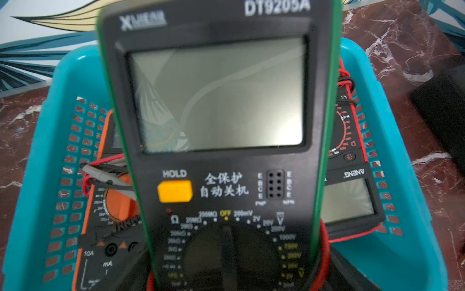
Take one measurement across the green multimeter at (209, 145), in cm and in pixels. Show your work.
Real size ~ 7.8 cm
Endpoints: (123, 145), (328, 145)
Size in the image = 328 - 123 = 205 px
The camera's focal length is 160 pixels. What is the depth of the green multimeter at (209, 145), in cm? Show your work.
Distance from the camera = focal length * real size / size in the image = 160 * 7.8 / 205 = 6.1 cm
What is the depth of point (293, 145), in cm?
6.1
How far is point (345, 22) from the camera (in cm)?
35.5
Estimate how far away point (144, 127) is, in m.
0.062
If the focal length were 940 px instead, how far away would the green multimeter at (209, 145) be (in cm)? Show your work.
Distance from the camera = focal length * real size / size in the image = 940 * 7.8 / 205 = 35.8 cm
